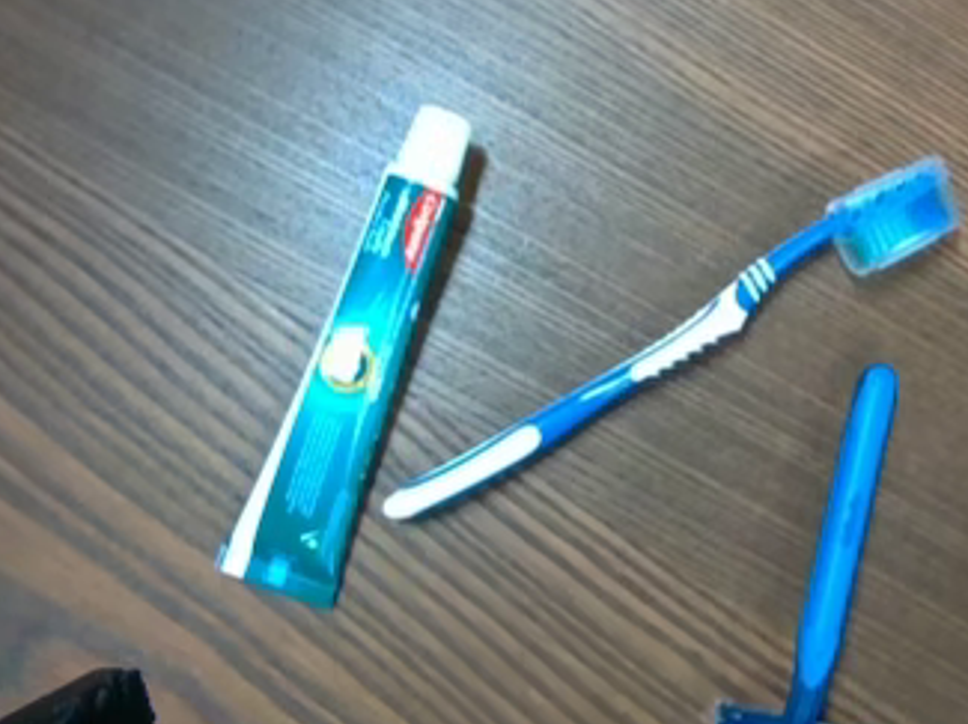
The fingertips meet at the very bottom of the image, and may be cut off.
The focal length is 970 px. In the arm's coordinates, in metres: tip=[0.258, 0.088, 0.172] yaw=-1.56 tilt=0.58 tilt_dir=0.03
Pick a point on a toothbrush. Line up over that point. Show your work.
Toothbrush: pixel (704, 332)
Going straight down, the gripper lands at: (624, 573)
Offset right in the picture ≈ 0.022 m
Offset up in the picture ≈ 0.069 m
Picture right, in the arm's axes = (cos(yaw), sin(yaw)) = (cos(-1.56), sin(-1.56)) = (0.011, -1.000)
Picture up, in the arm's axes = (-sin(yaw), cos(yaw)) = (1.000, 0.011)
Move = offset right × picture right + offset up × picture up = 0.022 × (0.011, -1.000) + 0.069 × (1.000, 0.011) = (0.069, -0.021) m
New position = tip + move = (0.258, 0.088) + (0.069, -0.021) = (0.327, 0.067) m
Distance to move = √(0.069² + (-0.021)²) = 0.072 m
Lined up before moving (within 0.02 m)? 0.072 ≥ 0.02, so no
